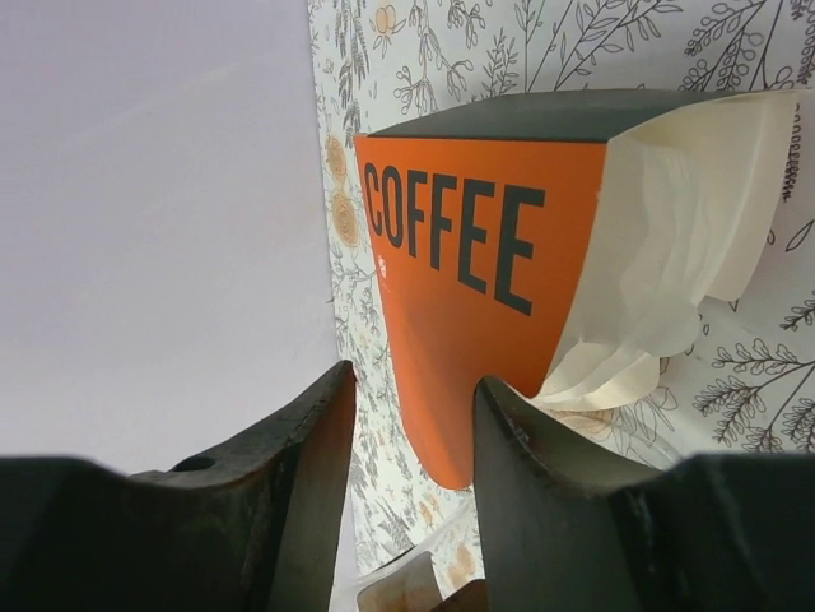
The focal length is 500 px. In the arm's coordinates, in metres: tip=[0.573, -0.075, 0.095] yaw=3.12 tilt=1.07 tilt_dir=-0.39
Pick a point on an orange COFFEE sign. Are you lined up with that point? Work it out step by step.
Orange COFFEE sign: pixel (479, 223)
Going straight down, the gripper lands at: (447, 360)
Error right in the picture ≈ 0.015 m
Error up in the picture ≈ 0.050 m
Picture right, in the arm's axes = (cos(yaw), sin(yaw)) = (cos(3.12), sin(3.12)) = (-1.000, 0.022)
Picture up, in the arm's axes = (-sin(yaw), cos(yaw)) = (-0.022, -1.000)
Move = error right * picture right + error up * picture up = 0.015 * (-1.000, 0.022) + 0.050 * (-0.022, -1.000) = (-0.016, -0.050) m
New position = tip + move = (0.573, -0.075) + (-0.016, -0.050) = (0.557, -0.125) m
Length of the move = sqrt((-0.016)^2 + (-0.050)^2) = 0.052 m
Lined up (within 0.02 m)? 0.052 >= 0.02, so no
